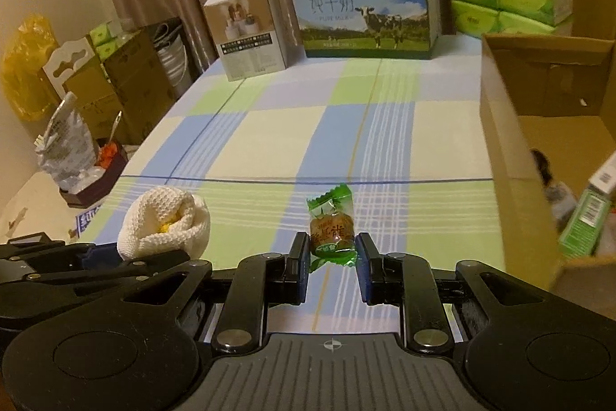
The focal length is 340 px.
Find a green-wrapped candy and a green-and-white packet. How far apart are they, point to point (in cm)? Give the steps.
Green-wrapped candy: at (332, 230), depth ≈ 14.3 cm
Green-and-white packet: at (596, 205), depth ≈ 24.3 cm
Difference in the image plane ≈ 24.9 cm
Depth difference = 24.3 - 14.3 = 10.0 cm
Distance = √(difference in the image plane² + depth difference²) = √(24.9² + 10.0²) = 26.8 cm
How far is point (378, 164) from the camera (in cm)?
43.6
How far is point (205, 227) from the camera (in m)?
0.220
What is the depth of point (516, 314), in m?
0.060
